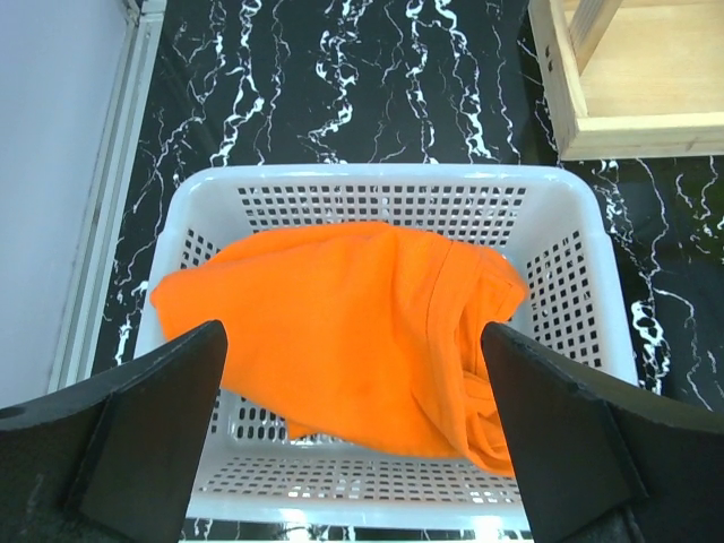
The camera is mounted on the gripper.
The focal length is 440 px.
Between the point at <475, 55> and the white basket seen at <385, 173>, the nearer to the camera turns out to be the white basket seen at <385, 173>.
The point at <527, 218> has a depth from the camera of 38.0 cm.
A string stretched from the point at <5, 336> to the trousers seen at <339, 339> would measure 34.7 cm.
By my estimate, the point at <313, 447> is 38.7 cm from the camera.
